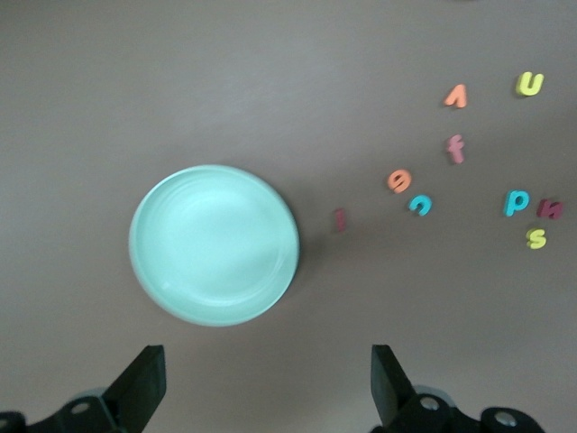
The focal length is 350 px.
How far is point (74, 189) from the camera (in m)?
0.420
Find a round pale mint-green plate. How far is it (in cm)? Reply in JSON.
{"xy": [213, 243], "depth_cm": 43.1}
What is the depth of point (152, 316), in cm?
45.8
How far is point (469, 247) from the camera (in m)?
0.443
